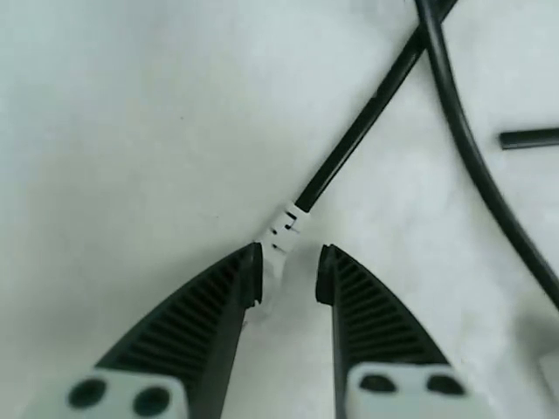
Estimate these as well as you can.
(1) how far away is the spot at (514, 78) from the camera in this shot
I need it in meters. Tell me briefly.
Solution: Approximately 0.123 m.
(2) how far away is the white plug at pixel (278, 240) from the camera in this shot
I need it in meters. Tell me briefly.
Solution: Approximately 0.145 m.
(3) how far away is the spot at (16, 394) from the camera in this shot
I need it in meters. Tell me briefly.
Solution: Approximately 0.180 m.
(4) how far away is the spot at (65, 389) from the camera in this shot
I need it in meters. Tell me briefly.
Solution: Approximately 0.075 m.
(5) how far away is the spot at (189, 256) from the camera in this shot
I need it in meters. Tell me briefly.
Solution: Approximately 0.154 m.
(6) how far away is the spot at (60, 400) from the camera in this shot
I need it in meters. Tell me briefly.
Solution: Approximately 0.073 m.
